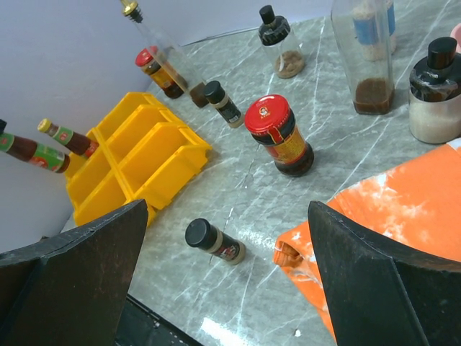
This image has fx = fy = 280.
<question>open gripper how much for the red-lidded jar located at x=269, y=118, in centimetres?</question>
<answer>Around 5.4cm across.</answer>
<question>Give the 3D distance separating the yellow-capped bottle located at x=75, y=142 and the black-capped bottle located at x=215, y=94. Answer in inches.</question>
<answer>Roughly 15.7in.</answer>
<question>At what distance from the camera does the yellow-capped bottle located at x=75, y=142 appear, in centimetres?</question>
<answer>Roughly 69.5cm from the viewpoint.</answer>
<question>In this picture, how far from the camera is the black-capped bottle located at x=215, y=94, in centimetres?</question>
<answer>Around 53.3cm.</answer>
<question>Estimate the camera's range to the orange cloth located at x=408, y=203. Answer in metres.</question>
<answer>About 0.332m from the camera.</answer>
